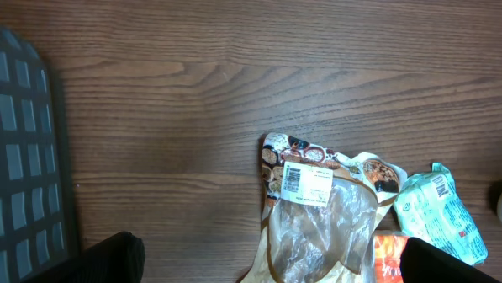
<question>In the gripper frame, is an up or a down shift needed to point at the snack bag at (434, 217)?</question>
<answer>down</answer>
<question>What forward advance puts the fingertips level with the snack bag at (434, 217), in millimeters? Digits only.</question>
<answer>177</answer>
